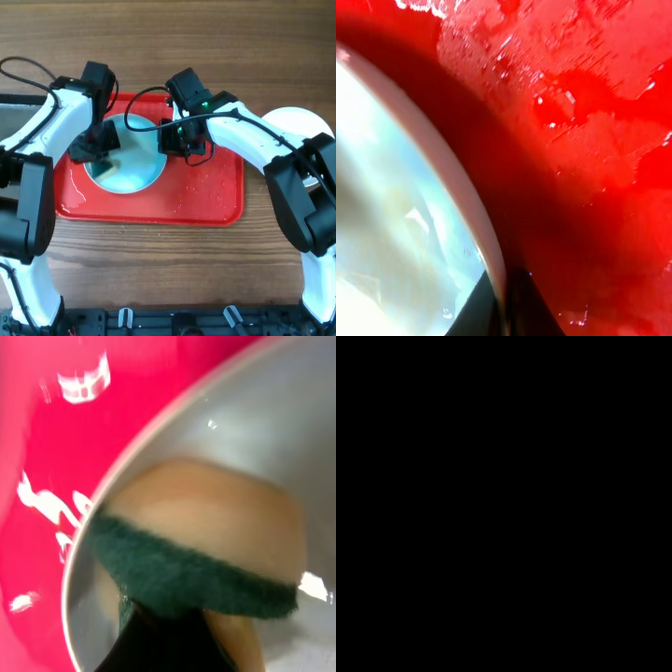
(1) I need to know whether the tray at (665, 186) is less than 10 cm from the hand's fingertips.
Solution: Yes
(2) How far into the scene is the plate at (343, 166), counting from the camera in cm? Number only.
Solution: 10.7
(3) Say whether I should move up or down, in my camera's view, to point at the plate at (343, 166).
Solution: up
(4) Sideways move to line up with the plate at (343, 166), please. Answer in cm. Number only. Count right as positive.
Solution: -5.5
